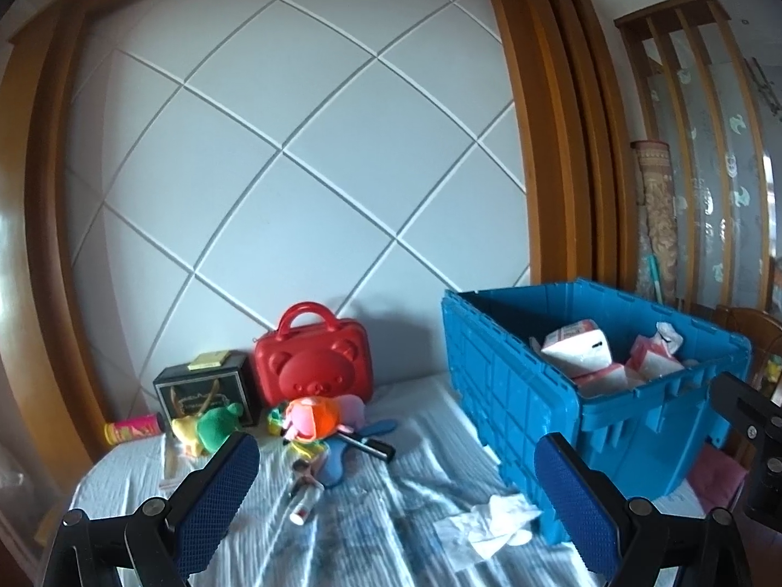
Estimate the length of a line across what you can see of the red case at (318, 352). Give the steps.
Actual size ≈ 29.0 cm
Opposite edges: (254, 355), (369, 350)
Size in pixels = √((369 - 254)² + (355 - 350)²) = 115 px
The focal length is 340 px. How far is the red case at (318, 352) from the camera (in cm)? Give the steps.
Distance from the camera = focal length × actual size / size in pixels = 340 × 29.0 / 115 = 85.7 cm
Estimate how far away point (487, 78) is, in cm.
85.1
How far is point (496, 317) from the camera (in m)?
0.83
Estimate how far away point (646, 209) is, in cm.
104.0
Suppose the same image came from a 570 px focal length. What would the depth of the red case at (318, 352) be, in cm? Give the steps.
Distance from the camera = focal length × actual size / size in pixels = 570 × 29.0 / 115 = 143.7 cm
